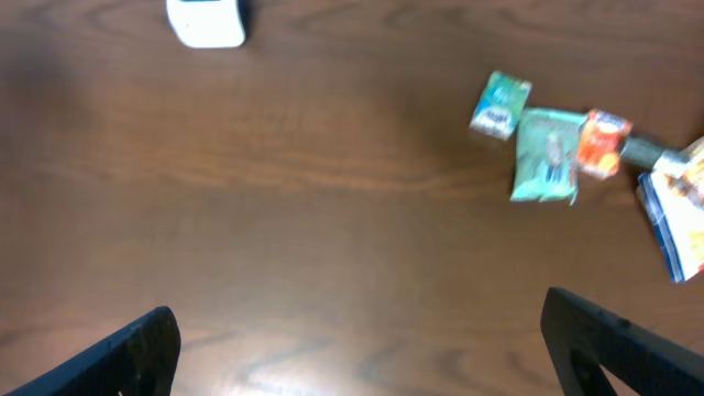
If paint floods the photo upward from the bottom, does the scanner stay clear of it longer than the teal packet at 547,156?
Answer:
yes
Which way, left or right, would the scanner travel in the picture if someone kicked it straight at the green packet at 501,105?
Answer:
right
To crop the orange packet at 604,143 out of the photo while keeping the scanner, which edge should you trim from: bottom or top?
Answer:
bottom
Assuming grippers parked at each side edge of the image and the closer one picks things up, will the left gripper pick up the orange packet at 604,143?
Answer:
no
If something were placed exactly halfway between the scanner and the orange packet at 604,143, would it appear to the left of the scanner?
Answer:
no
